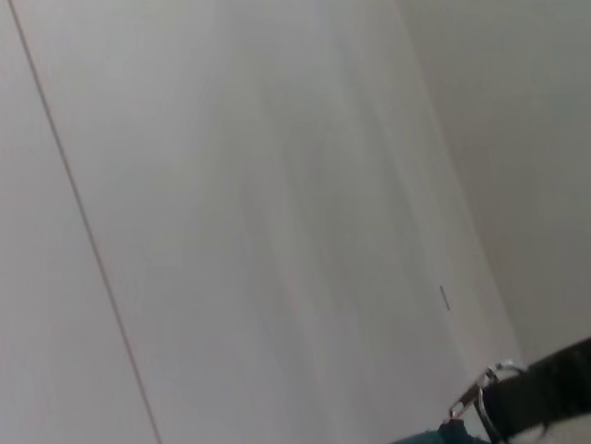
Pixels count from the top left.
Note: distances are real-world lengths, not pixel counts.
The straight-line distance between point x=575, y=293 and point x=408, y=137 is 0.49 metres.
When point x=45, y=347 and point x=408, y=137 are compared by camera distance, the farther is point x=408, y=137.
The estimated distance from point x=526, y=216 to point x=555, y=291 is 0.16 metres.
As far as I can tell, point x=526, y=216 is 1.51 metres from the camera.
Of point x=92, y=439 and point x=555, y=291, the one with the larger depth is point x=555, y=291.
Point x=575, y=293 is more remote from the camera than point x=463, y=312 by 0.24 metres.
